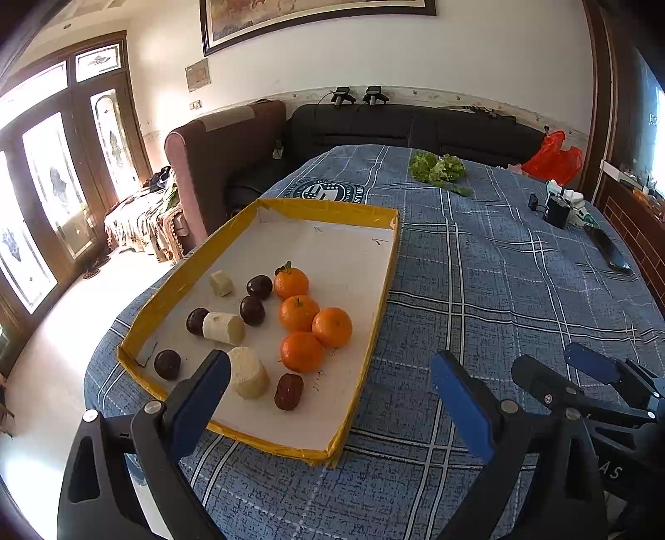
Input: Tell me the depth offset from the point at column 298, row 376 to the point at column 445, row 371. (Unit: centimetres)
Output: -9.6 cm
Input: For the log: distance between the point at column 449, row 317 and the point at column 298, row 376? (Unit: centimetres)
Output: 16.4 cm
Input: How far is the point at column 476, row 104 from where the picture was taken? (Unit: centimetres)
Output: 116.9 cm
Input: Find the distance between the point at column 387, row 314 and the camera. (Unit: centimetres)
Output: 25.3 cm
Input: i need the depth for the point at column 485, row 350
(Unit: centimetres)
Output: 20.9 cm
